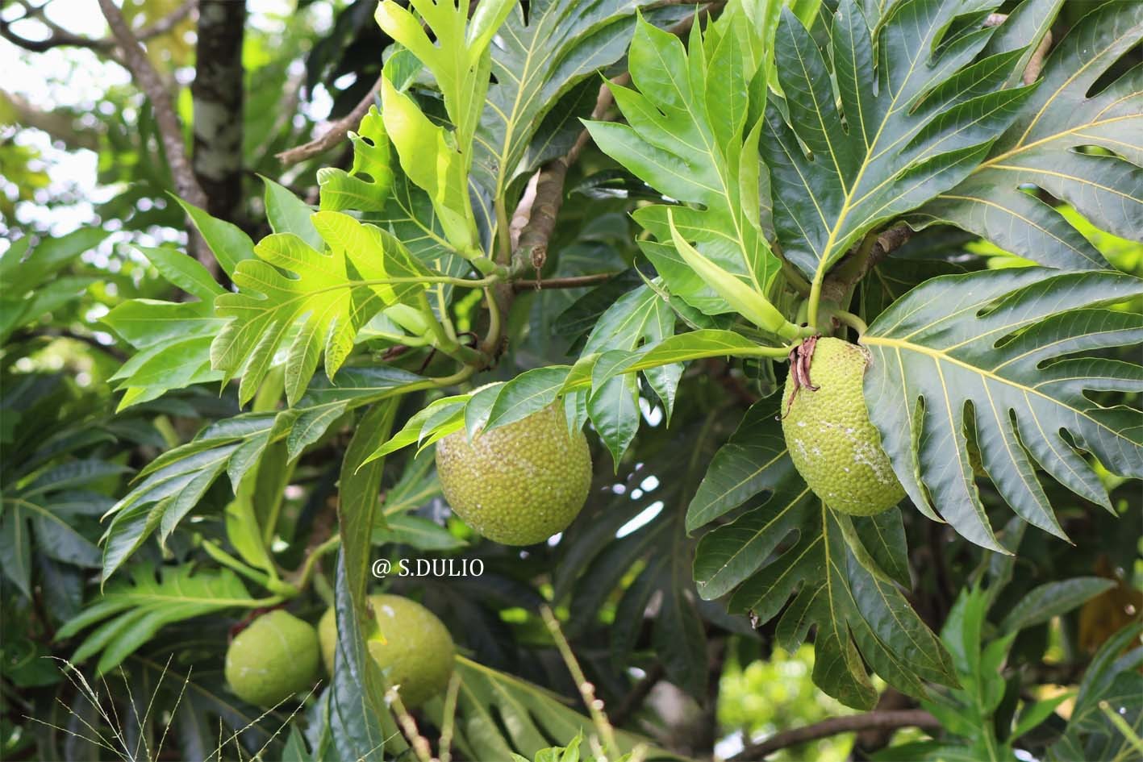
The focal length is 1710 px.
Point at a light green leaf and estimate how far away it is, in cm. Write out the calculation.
Position in the image: (698, 162)
Opposite edges: (674, 37), (723, 311)
Size in the image = sqrt((723 - 674)^2 + (311 - 37)^2) = 278 px
Real size ≈ 25.4 cm
Depth = focal length * real size / size in the image = 1710 * 25.4 / 278 = 156.2 cm
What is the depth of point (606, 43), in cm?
174.3
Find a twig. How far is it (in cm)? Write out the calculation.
Position in the image: (333, 131)
Opposite edges: (287, 166), (383, 76)
Size in the image = sqrt((383 - 287)^2 + (166 - 76)^2) = 132 px
Real size ≈ 14.6 cm
Depth = focal length * real size / size in the image = 1710 * 14.6 / 132 = 189.1 cm
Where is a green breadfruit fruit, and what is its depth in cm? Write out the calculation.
Position in the image: (836, 430)
Opposite edges: (809, 340), (862, 514)
Size in the image = sqrt((862 - 809)^2 + (514 - 340)^2) = 182 px
Real size ≈ 15.8 cm
Depth = focal length * real size / size in the image = 1710 * 15.8 / 182 = 148.5 cm
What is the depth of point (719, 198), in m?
1.559
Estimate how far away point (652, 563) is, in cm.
251.3
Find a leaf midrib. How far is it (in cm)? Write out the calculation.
Position in the image: (986, 375)
Opposite edges: (866, 334), (1125, 436)
Size in the image = sqrt((1125 - 866)^2 + (436 - 334)^2) = 278 px
Real size ≈ 24.2 cm
Depth = focal length * real size / size in the image = 1710 * 24.2 / 278 = 148.9 cm
